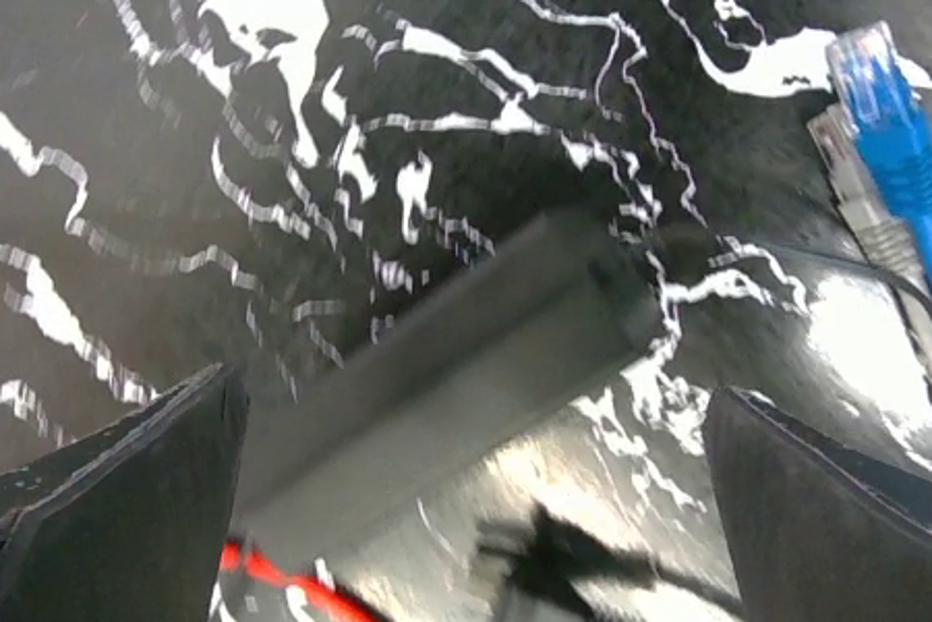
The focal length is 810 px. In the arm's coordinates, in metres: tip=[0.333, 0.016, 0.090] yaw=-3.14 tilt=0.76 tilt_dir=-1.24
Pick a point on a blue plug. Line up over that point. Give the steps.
Blue plug: at (895, 133)
Spot straight below the gripper: (503, 378)
Error right in the picture: about 0.081 m
Error up in the picture: about 0.052 m
Picture right, in the arm's axes = (cos(yaw), sin(yaw)) = (cos(-3.14), sin(-3.14)) = (-1.000, -0.002)
Picture up, in the arm's axes = (-sin(yaw), cos(yaw)) = (0.002, -1.000)
Move = error right * picture right + error up * picture up = 0.081 * (-1.000, -0.002) + 0.052 * (0.002, -1.000) = (-0.081, -0.052) m
Target = tip + move = (0.333, 0.016) + (-0.081, -0.052) = (0.252, -0.036) m
Length of the move = sqrt((-0.081)^2 + (-0.052)^2) = 0.096 m
Lined up before moving (within 0.02 m)? 0.096 >= 0.02, so no
